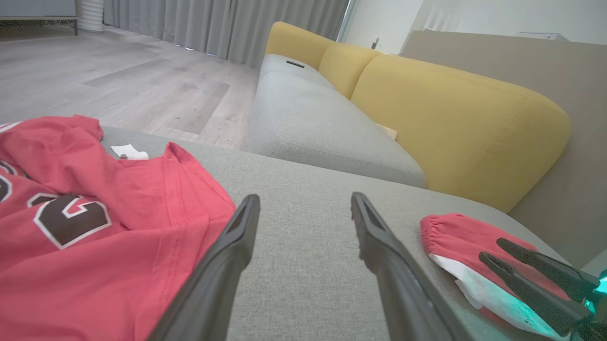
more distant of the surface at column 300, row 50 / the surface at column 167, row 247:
The surface at column 300, row 50.
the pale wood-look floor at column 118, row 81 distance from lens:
144.4 cm.
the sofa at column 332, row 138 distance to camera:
69.9 cm.
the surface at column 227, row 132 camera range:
133.0 cm.
